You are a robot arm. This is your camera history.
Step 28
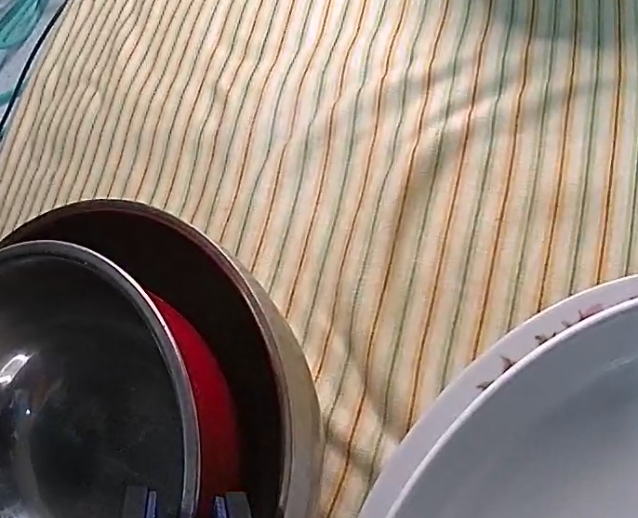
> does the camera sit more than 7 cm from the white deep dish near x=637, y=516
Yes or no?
Yes
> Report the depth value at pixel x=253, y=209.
From where the picture was taken, pixel x=253, y=209 is about 22.7 cm away.
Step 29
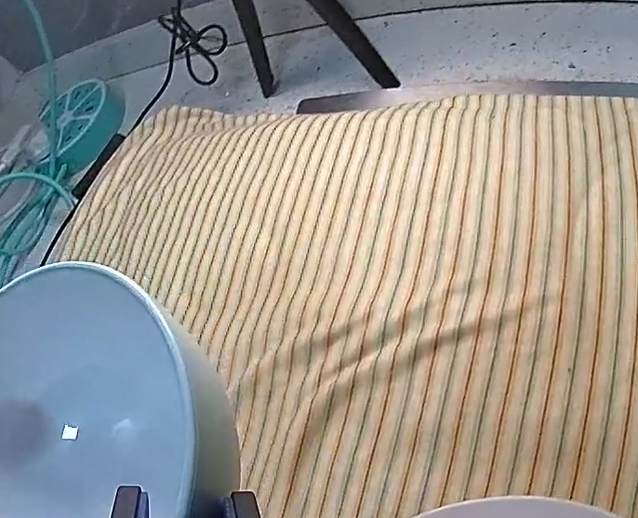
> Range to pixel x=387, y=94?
In this image, the depth of pixel x=387, y=94 is roughly 40.9 cm.
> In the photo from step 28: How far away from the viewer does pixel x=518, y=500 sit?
Looking through the camera, pixel x=518, y=500 is about 14.3 cm away.
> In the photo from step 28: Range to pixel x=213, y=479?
From the look of it, pixel x=213, y=479 is 11.1 cm from the camera.
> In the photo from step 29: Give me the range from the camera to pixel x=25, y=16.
Pixel x=25, y=16 appears at a camera distance of 54.5 cm.
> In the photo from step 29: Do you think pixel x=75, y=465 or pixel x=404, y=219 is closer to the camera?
Checking pixel x=75, y=465 against pixel x=404, y=219, the one with less depth is pixel x=75, y=465.
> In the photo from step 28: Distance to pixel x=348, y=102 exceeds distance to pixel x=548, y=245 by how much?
Relative to pixel x=548, y=245, pixel x=348, y=102 is further back by 4.4 cm.
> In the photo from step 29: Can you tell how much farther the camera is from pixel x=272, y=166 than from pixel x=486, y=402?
How much farther pixel x=272, y=166 is than pixel x=486, y=402 from the camera: 13.1 cm.
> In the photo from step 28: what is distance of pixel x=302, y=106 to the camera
Pixel x=302, y=106 has a depth from the camera of 23.5 cm.
